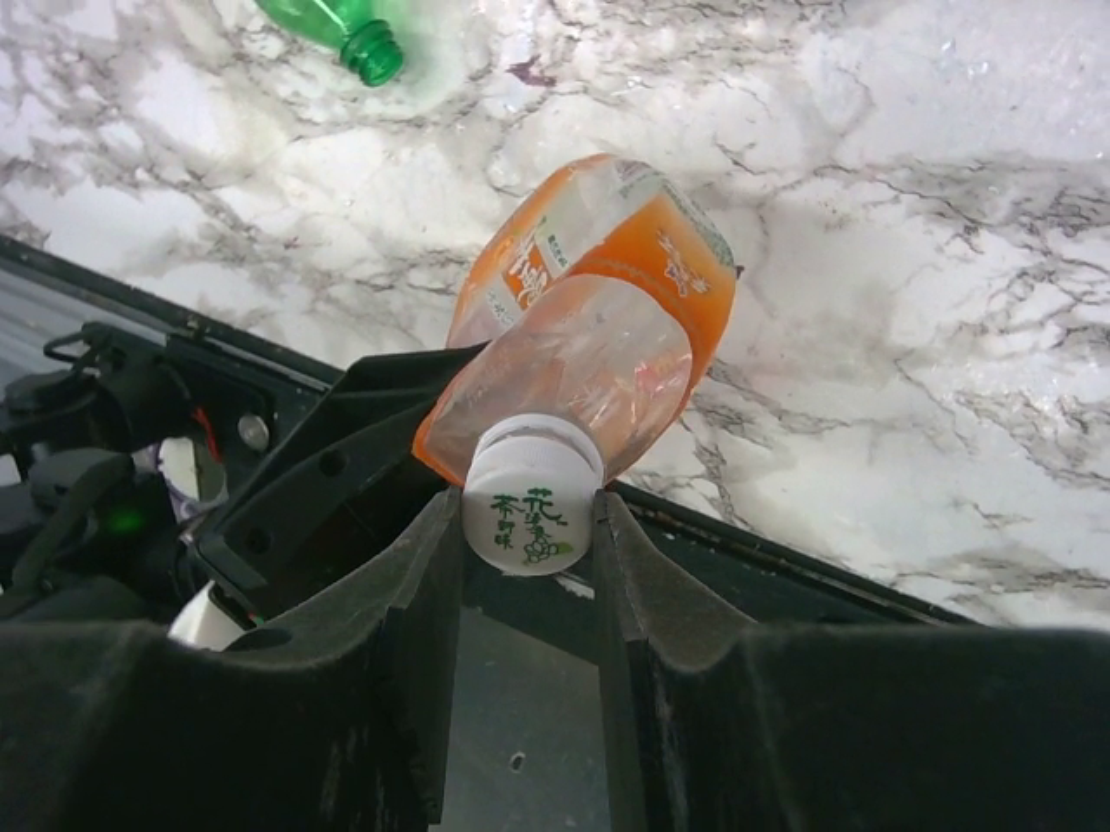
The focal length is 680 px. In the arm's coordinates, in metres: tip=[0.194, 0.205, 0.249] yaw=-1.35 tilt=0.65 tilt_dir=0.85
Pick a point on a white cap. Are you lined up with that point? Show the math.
White cap: pixel (538, 468)
Where the gripper would land if lowered vertically: (533, 509)
Gap right in the picture ≈ 0.002 m
Gap up in the picture ≈ 0.011 m
Picture right, in the arm's axes = (cos(yaw), sin(yaw)) = (cos(-1.35), sin(-1.35)) = (0.219, -0.976)
Picture up, in the arm's axes = (-sin(yaw), cos(yaw)) = (0.976, 0.219)
Move = gap right × picture right + gap up × picture up = 0.002 × (0.219, -0.976) + 0.011 × (0.976, 0.219) = (0.011, 0.000) m
Target = tip + move = (0.194, 0.205) + (0.011, 0.000) = (0.205, 0.205) m
Distance to move = √(0.011² + 0.000²) = 0.011 m
Lined up (within 0.02 m)? 0.011 < 0.02, so yes
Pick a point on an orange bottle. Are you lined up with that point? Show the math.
Orange bottle: pixel (599, 295)
Where the gripper would land if lowered vertically: (533, 509)
Gap right in the picture ≈ -0.005 m (as if seen from straight overhead; perspective puts the point's pixel right of the landing spot)
Gap up in the picture ≈ 0.037 m
Picture right, in the arm's axes = (cos(yaw), sin(yaw)) = (cos(-1.35), sin(-1.35)) = (0.219, -0.976)
Picture up, in the arm's axes = (-sin(yaw), cos(yaw)) = (0.976, 0.219)
Move = gap right × picture right + gap up × picture up = -0.005 × (0.219, -0.976) + 0.037 × (0.976, 0.219) = (0.035, 0.013) m
Target = tip + move = (0.194, 0.205) + (0.035, 0.013) = (0.229, 0.218) m
Distance to move = √(0.035² + 0.013²) = 0.037 m
Lined up (within 0.02 m)? 0.037 ≥ 0.02, so no
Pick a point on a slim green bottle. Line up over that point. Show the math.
Slim green bottle: pixel (344, 26)
Where the gripper would land if lowered vertically: (533, 509)
Gap right in the picture ≈ -0.199 m
Gap up in the picture ≈ 0.140 m
Picture right, in the arm's axes = (cos(yaw), sin(yaw)) = (cos(-1.35), sin(-1.35)) = (0.219, -0.976)
Picture up, in the arm's axes = (-sin(yaw), cos(yaw)) = (0.976, 0.219)
Move = gap right × picture right + gap up × picture up = -0.199 × (0.219, -0.976) + 0.140 × (0.976, 0.219) = (0.093, 0.225) m
Target = tip + move = (0.194, 0.205) + (0.093, 0.225) = (0.287, 0.430) m
Distance to move = √(0.093² + 0.225²) = 0.243 m
Lined up before the move (within 0.02 m)? 0.243 ≥ 0.02, so no
